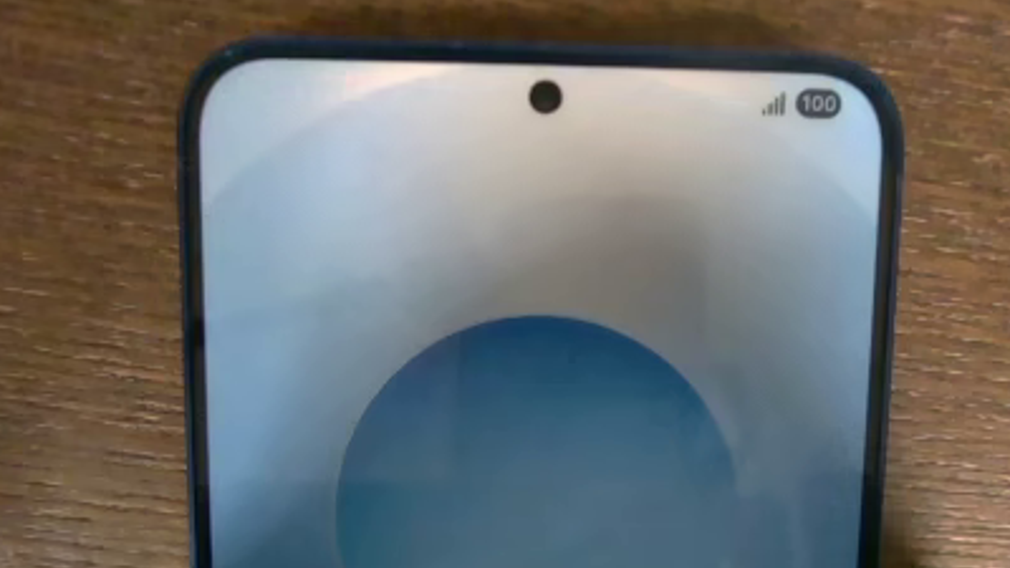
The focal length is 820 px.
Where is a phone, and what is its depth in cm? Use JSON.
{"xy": [541, 246], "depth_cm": 9.2}
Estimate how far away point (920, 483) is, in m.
0.110
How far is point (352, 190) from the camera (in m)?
0.090
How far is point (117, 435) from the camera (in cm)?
10.3
